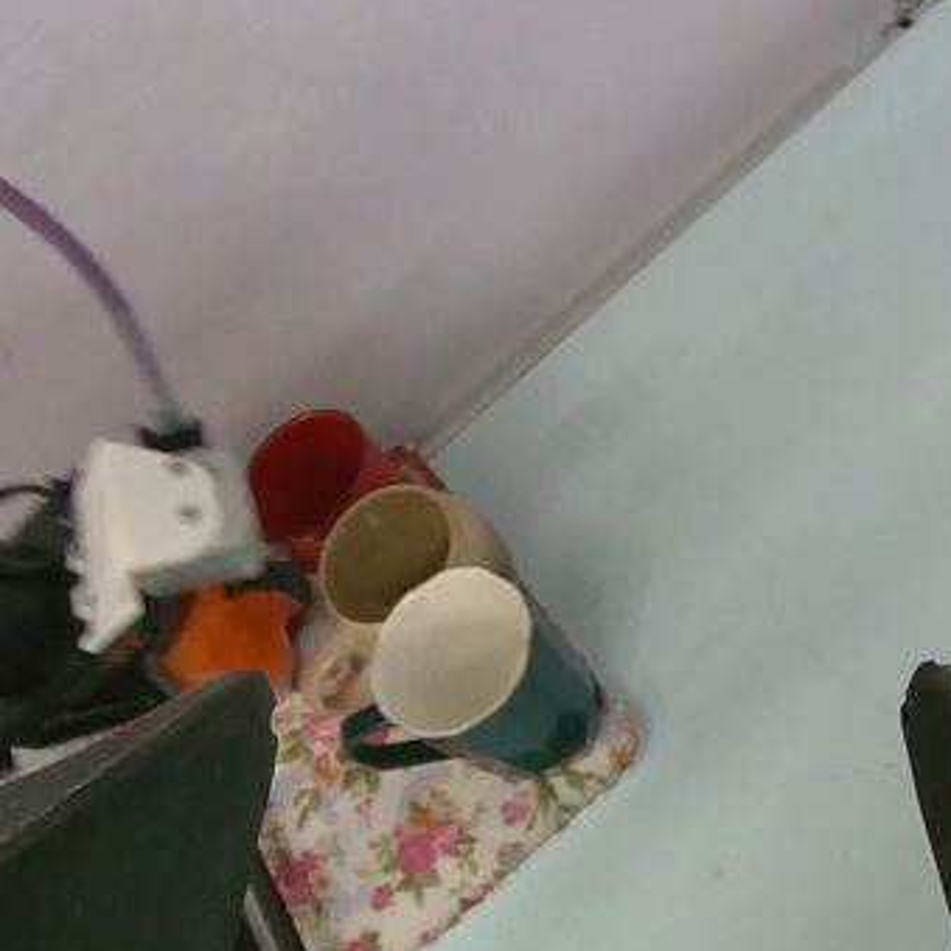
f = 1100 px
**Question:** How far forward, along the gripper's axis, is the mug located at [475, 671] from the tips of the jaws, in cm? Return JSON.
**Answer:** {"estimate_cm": 20.5}

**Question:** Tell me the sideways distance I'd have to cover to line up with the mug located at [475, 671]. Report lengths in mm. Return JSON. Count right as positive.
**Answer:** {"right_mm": -55}

